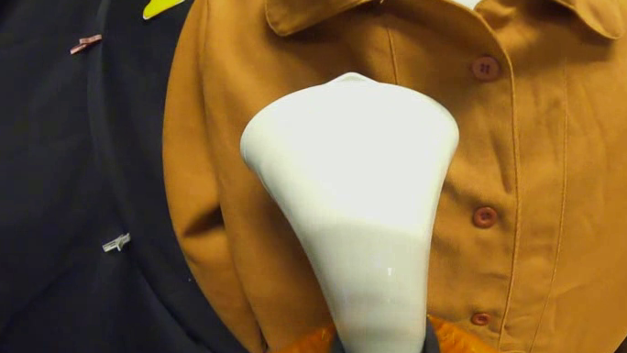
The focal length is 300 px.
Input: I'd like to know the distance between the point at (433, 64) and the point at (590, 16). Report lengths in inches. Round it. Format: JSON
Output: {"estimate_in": 4}
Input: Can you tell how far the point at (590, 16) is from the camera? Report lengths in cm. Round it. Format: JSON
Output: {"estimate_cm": 9}
